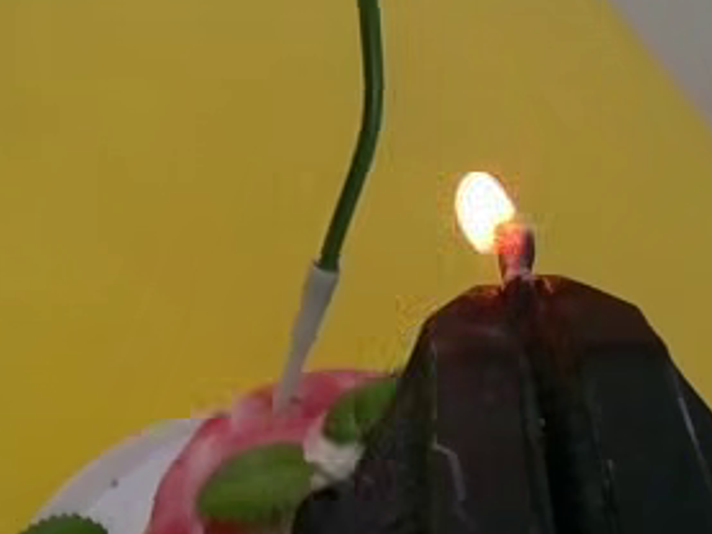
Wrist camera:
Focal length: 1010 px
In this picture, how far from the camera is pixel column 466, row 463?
about 0.068m
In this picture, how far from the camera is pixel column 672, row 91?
about 0.434m
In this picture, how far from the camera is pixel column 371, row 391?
about 0.177m
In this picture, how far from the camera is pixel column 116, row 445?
about 0.225m
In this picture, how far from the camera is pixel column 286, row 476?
about 0.162m
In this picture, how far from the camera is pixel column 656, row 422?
about 0.071m
